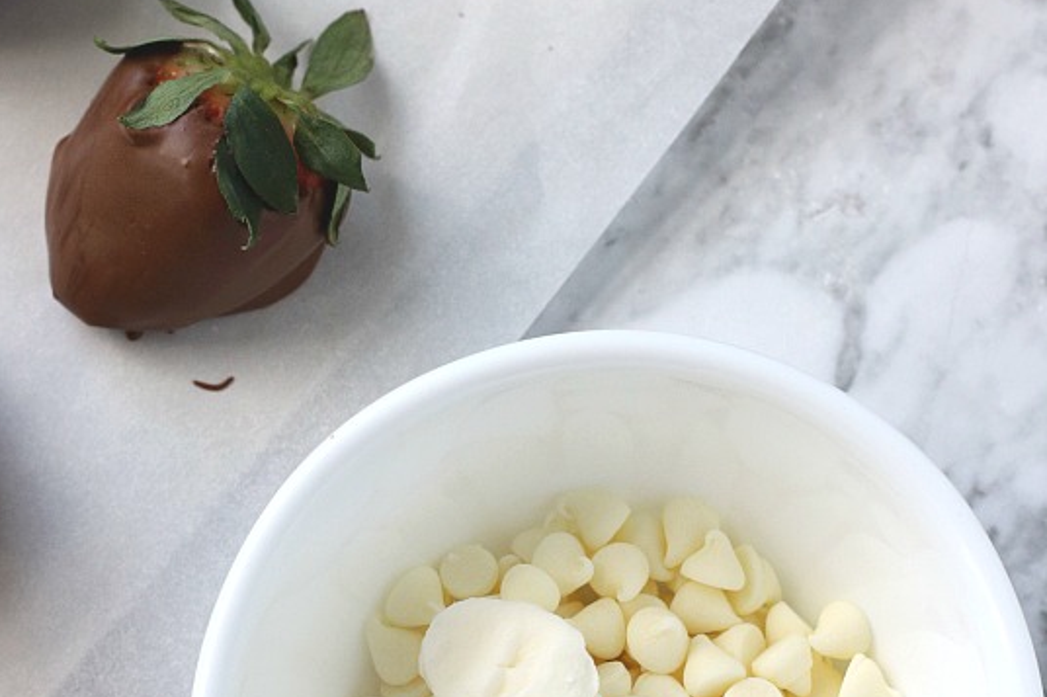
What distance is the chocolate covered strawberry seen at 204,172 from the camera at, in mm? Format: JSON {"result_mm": 372}
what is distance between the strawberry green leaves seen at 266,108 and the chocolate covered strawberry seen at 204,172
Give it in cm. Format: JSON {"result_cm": 1.3}
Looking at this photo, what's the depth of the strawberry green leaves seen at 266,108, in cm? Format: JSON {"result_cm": 37.0}
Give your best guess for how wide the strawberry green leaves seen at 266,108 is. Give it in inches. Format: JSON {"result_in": 1.6}
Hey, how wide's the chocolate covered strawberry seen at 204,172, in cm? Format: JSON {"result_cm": 4.5}
